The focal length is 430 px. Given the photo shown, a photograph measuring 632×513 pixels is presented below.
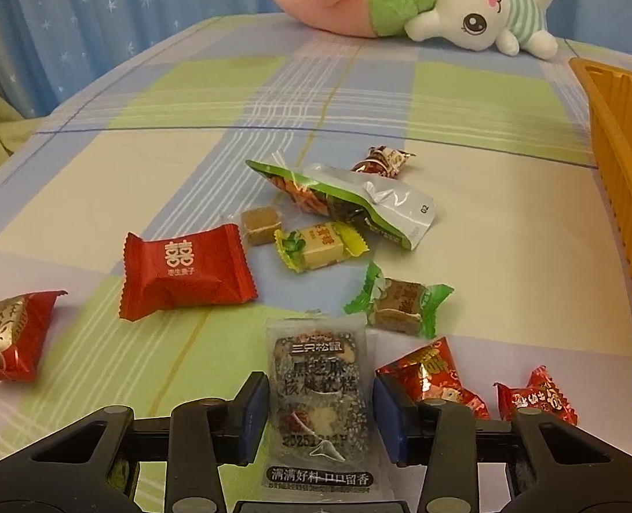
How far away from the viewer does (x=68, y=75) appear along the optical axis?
961 mm

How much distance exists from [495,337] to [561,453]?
0.398ft

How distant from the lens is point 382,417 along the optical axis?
11.1 cm

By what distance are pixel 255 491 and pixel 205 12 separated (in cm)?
87.5

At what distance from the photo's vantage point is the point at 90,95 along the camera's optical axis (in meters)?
0.476

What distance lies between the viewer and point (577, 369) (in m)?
0.168

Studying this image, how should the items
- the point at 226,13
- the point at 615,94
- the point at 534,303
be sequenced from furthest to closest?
1. the point at 226,13
2. the point at 615,94
3. the point at 534,303

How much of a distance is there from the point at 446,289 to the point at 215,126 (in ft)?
0.844

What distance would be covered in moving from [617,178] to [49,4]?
120.7 cm

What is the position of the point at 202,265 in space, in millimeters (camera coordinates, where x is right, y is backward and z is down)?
(-55, -208, 4)

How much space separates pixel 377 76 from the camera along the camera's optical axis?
1.340ft

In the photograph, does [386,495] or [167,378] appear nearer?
[386,495]

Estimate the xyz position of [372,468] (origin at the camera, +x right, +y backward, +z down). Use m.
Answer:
(0.017, -0.123, 0.065)

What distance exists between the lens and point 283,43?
0.521 metres

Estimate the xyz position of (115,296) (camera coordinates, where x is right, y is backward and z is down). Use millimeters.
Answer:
(-114, -228, 21)

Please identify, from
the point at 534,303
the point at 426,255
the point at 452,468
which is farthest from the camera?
the point at 426,255

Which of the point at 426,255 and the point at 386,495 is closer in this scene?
the point at 386,495

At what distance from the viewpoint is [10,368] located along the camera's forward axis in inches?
6.75

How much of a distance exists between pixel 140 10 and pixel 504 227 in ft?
2.974

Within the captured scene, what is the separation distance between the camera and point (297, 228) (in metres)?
0.247

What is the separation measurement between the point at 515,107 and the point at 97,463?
400mm

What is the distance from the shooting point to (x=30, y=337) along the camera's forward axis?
7.40 inches
